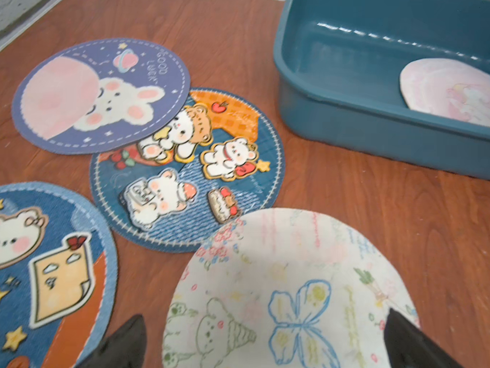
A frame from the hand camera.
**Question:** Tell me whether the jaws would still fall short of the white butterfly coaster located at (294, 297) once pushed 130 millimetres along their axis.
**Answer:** Nope

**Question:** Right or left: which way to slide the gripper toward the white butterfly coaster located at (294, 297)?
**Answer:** Right

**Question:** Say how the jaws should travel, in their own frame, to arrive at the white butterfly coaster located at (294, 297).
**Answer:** 20 millimetres to the right / 66 millimetres down / 63 millimetres forward

